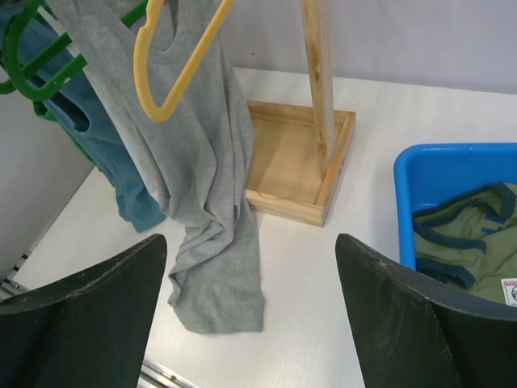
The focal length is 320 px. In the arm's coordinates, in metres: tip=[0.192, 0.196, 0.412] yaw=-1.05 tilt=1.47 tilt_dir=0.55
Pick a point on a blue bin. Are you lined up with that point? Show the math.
Blue bin: pixel (433, 173)
Where the gripper would land if lowered vertically: (316, 354)
Gap right in the image ≈ 0.214 m
Gap up in the image ≈ 0.238 m
Image right, in the arm's axes = (cos(yaw), sin(yaw)) = (cos(-1.05), sin(-1.05)) = (0.498, -0.867)
Image up, in the arm's axes = (-sin(yaw), cos(yaw)) = (0.867, 0.498)
Move = gap right × image right + gap up × image up = 0.214 × (0.498, -0.867) + 0.238 × (0.867, 0.498) = (0.313, -0.067) m
Target = tip + move = (0.192, 0.196) + (0.313, -0.067) = (0.505, 0.129) m
Length of the move = √(0.313² + (-0.067)²) = 0.320 m
Lined up (within 0.02 m)? 0.320 ≥ 0.02, so no
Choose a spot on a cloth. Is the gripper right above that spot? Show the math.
Cloth: pixel (76, 107)
Where the gripper would land if lowered vertically: (316, 354)
Gap right in the image ≈ -0.293 m
Gap up in the image ≈ 0.297 m
Image right, in the arm's axes = (cos(yaw), sin(yaw)) = (cos(-1.05), sin(-1.05)) = (0.498, -0.867)
Image up, in the arm's axes = (-sin(yaw), cos(yaw)) = (0.867, 0.498)
Move = gap right × image right + gap up × image up = -0.293 × (0.498, -0.867) + 0.297 × (0.867, 0.498) = (0.112, 0.402) m
Target = tip + move = (0.192, 0.196) + (0.112, 0.402) = (0.304, 0.598) m
Length of the move = √(0.112² + 0.402²) = 0.417 m
Lined up (within 0.02 m)? 0.417 ≥ 0.02, so no
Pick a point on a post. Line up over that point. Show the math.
Post: pixel (313, 46)
Where the gripper would land if lowered vertically: (316, 354)
Gap right in the image ≈ 0.050 m
Gap up in the image ≈ 0.284 m
Image right, in the arm's axes = (cos(yaw), sin(yaw)) = (cos(-1.05), sin(-1.05)) = (0.498, -0.867)
Image up, in the arm's axes = (-sin(yaw), cos(yaw)) = (0.867, 0.498)
Move = gap right × image right + gap up × image up = 0.050 × (0.498, -0.867) + 0.284 × (0.867, 0.498) = (0.271, 0.098) m
Target = tip + move = (0.192, 0.196) + (0.271, 0.098) = (0.463, 0.294) m
Length of the move = √(0.271² + 0.098²) = 0.288 m
Lined up already (within 0.02 m)? 0.288 ≥ 0.02, so no
